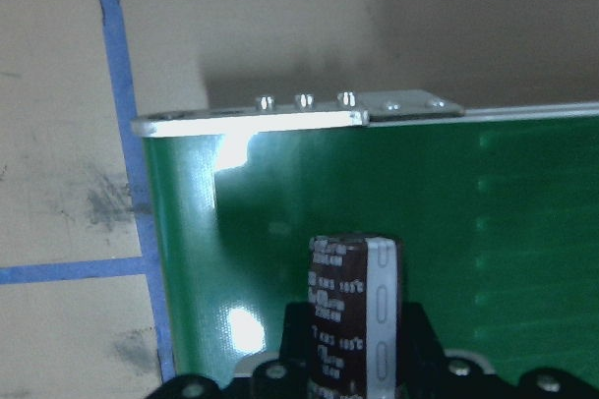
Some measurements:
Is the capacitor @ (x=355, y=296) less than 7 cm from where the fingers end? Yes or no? Yes
